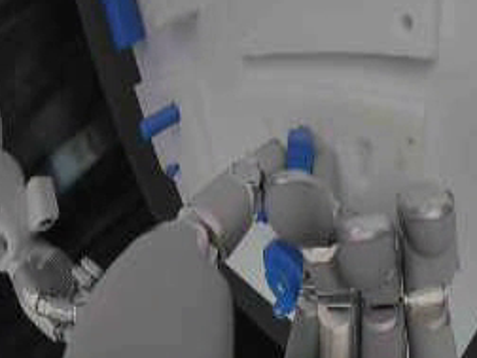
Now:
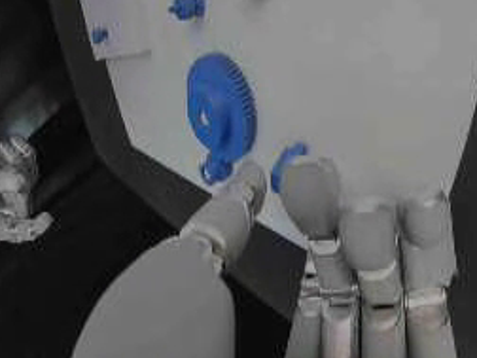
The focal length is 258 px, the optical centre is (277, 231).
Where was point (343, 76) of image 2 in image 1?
hidden
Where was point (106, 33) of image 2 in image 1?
[175, 168]
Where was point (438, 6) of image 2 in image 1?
[455, 297]
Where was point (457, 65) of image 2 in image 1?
[461, 327]
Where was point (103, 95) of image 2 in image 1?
[160, 184]
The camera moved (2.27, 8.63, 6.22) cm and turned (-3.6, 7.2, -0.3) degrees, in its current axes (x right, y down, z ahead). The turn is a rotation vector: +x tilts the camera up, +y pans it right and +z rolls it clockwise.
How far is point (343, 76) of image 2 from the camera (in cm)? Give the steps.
In image 1: hidden, so can't triangulate
Estimated depth ≈ 10.9 cm
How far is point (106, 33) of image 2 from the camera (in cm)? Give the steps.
In image 1: (175, 168)
Lens distortion: too large to triangulate
Estimated depth ≈ 19.9 cm
